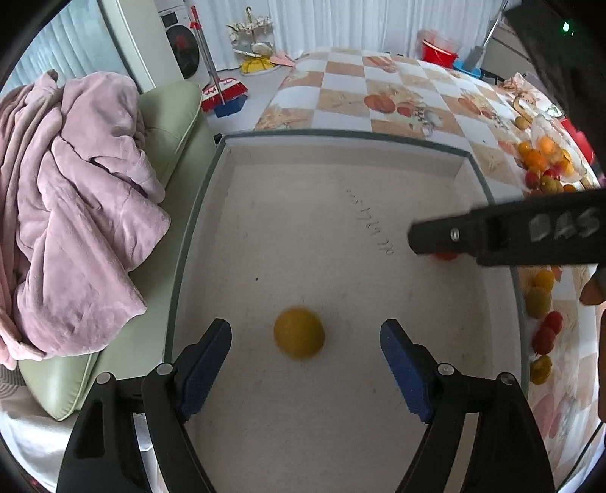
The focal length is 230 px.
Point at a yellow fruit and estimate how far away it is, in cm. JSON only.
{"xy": [299, 333], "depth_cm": 11.6}
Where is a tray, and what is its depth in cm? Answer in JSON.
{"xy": [340, 136], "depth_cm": 15.8}
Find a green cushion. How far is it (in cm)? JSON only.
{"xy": [170, 114], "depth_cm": 45.2}
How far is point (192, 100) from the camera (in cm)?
48.9
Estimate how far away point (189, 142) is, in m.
0.549
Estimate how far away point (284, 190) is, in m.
0.173
